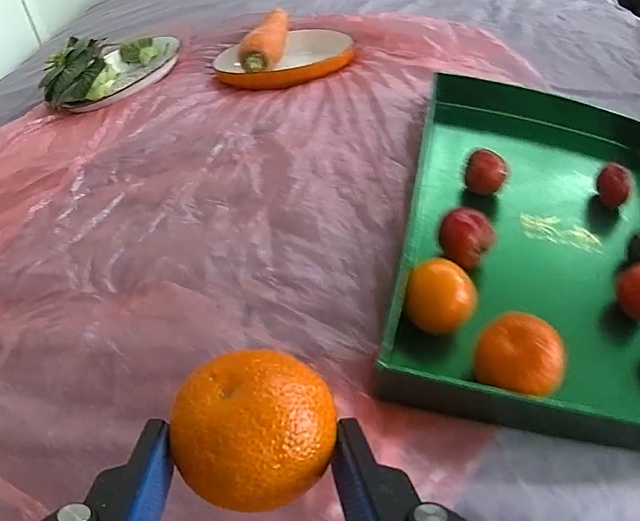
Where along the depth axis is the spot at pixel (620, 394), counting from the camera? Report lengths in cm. around 20 cm
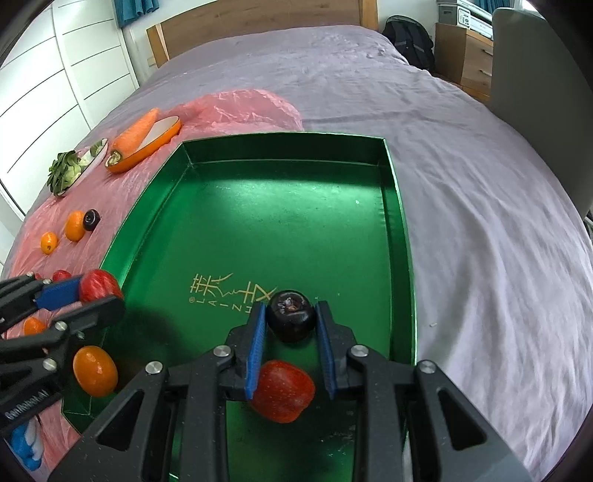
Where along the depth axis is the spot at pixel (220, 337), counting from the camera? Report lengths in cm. around 13 cm
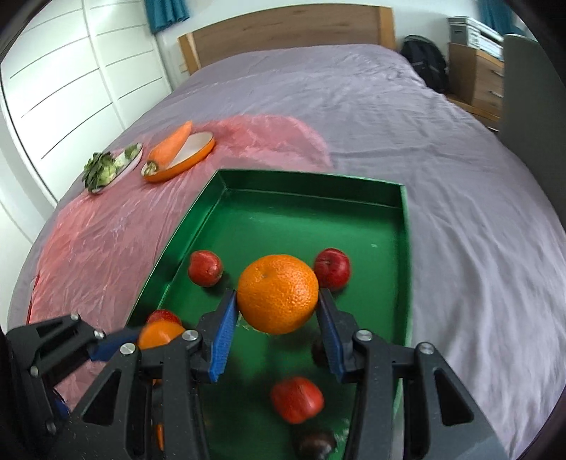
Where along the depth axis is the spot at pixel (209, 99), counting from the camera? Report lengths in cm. around 68 cm
